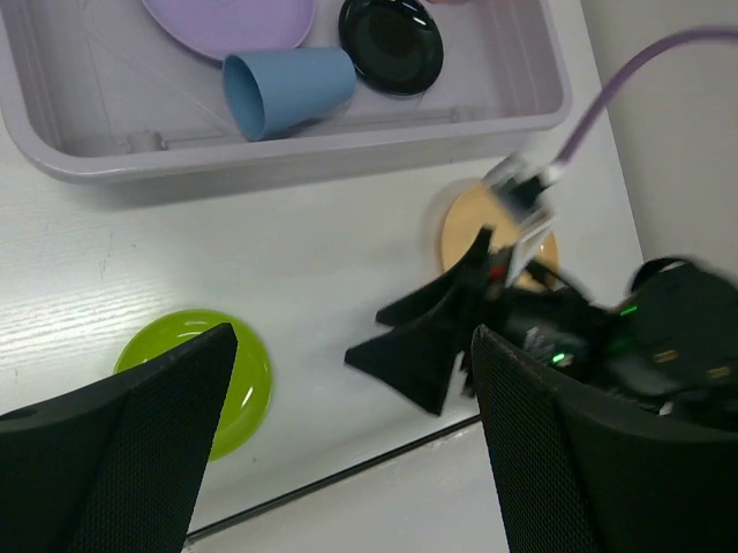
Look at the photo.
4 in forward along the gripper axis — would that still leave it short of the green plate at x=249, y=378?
yes
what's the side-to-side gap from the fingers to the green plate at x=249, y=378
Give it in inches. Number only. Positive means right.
-4.8
